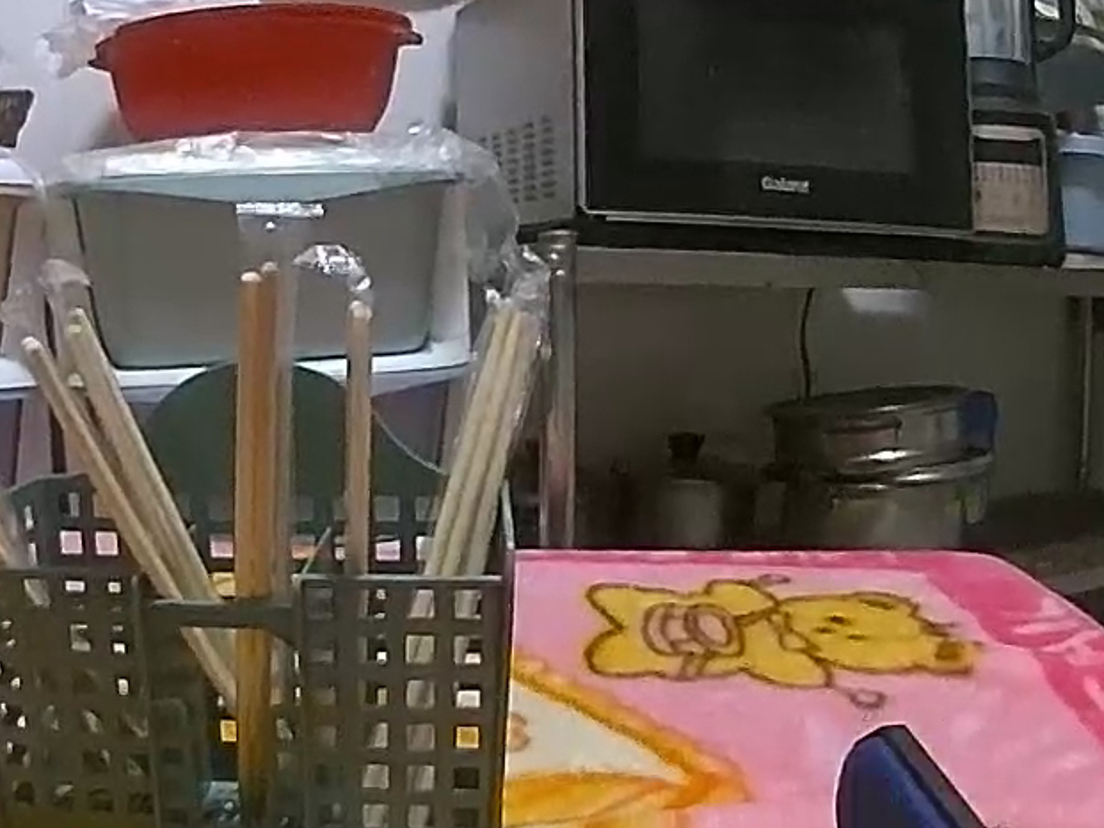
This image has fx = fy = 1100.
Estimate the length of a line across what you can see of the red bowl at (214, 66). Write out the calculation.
True span ≈ 24.9 cm
Edge pixels: (111, 75), (396, 65)
Apparent span = sqrt((396 - 111)^2 + (75 - 65)^2) = 285 px
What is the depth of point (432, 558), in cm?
35.9
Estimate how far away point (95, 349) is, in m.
0.313
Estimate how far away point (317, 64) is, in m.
0.882
